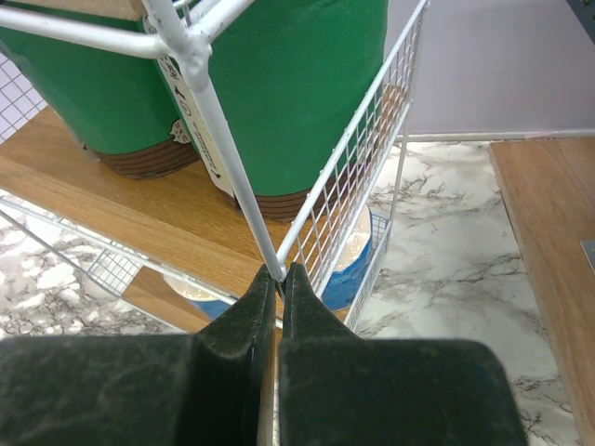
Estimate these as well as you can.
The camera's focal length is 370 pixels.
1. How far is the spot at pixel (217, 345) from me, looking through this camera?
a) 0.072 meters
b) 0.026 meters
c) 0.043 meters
a) 0.072 meters
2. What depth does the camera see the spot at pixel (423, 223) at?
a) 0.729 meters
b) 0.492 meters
b) 0.492 meters
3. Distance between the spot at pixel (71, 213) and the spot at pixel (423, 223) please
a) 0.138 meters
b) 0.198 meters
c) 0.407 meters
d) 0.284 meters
c) 0.407 meters
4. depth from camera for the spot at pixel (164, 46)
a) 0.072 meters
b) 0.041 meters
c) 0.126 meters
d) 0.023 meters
a) 0.072 meters
